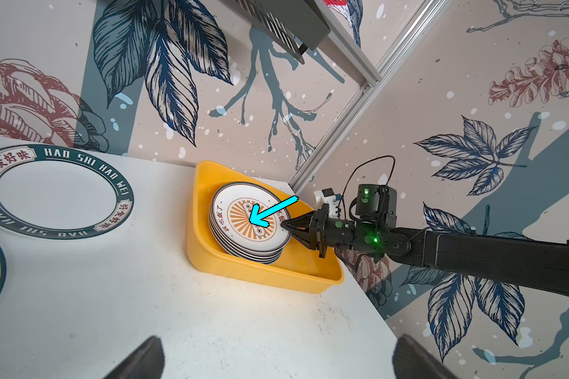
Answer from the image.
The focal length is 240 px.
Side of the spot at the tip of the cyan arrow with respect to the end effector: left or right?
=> left
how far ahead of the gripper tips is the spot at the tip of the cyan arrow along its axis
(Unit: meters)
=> 0.388 meters
